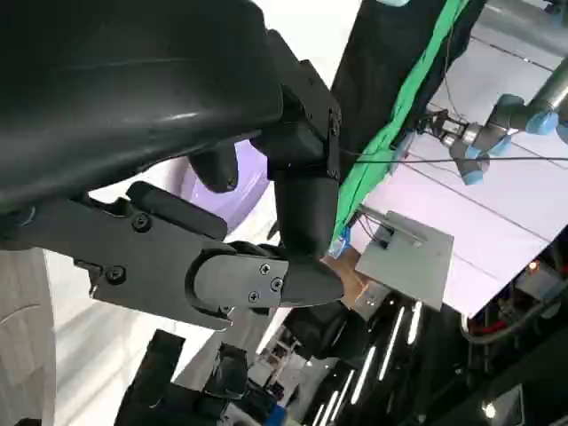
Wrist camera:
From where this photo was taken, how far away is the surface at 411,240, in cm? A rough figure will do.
159 centimetres
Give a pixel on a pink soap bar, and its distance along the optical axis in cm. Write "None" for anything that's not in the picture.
None
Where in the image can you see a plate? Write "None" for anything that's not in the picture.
253,173
